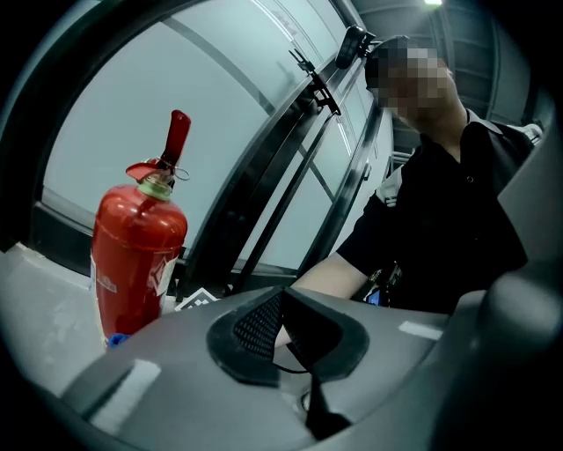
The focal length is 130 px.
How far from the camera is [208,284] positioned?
518mm

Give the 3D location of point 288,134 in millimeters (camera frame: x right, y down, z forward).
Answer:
(30, -418, 545)

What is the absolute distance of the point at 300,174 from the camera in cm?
60.0

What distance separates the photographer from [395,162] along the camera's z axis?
96.75 inches

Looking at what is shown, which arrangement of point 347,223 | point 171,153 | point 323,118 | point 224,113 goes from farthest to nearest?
point 347,223
point 323,118
point 224,113
point 171,153

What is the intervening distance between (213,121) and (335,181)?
932mm

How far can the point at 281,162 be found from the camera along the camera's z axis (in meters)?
0.58

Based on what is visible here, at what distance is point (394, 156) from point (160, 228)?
3829 mm

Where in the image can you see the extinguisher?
(135, 256)

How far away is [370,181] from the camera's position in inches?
58.52

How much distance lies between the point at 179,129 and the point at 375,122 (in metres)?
1.97

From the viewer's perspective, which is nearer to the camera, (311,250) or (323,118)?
(323,118)

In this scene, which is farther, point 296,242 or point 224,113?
point 296,242

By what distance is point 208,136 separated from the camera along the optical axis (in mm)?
352

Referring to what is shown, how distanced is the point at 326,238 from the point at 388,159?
7.713 feet

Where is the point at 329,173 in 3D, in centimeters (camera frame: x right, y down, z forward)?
(34.7, -37.7, 90.1)

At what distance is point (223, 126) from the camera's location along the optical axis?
0.37 metres

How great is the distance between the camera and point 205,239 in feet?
1.37
